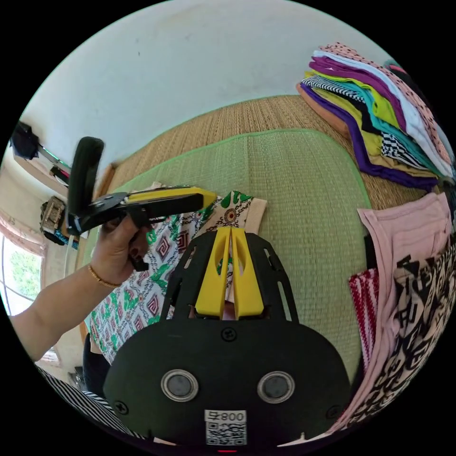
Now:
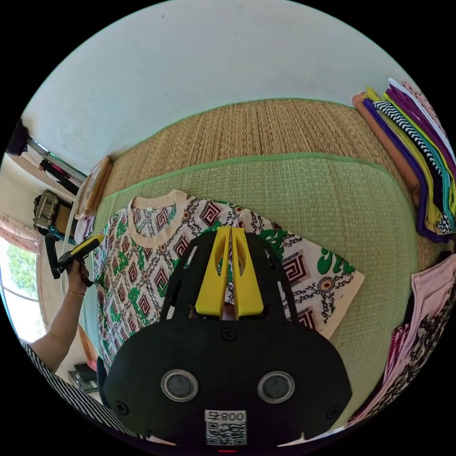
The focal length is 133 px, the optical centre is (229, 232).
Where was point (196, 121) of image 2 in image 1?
[174, 131]
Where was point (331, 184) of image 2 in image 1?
[251, 152]
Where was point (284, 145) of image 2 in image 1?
[223, 136]
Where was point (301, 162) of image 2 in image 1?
[231, 144]
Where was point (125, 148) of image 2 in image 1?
[124, 157]
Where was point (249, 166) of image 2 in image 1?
[197, 155]
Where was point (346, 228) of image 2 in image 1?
[259, 178]
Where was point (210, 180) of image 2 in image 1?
[173, 168]
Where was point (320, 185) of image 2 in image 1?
[241, 155]
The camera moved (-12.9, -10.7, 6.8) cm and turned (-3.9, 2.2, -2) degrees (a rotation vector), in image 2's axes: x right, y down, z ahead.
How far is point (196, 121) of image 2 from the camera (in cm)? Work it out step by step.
Match in image 1: (174, 131)
Lens distortion: too large to triangulate
Estimated depth ≈ 33.9 cm
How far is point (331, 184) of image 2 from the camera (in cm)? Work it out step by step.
Match in image 1: (251, 152)
Lens distortion: too large to triangulate
Estimated depth ≈ 17.8 cm
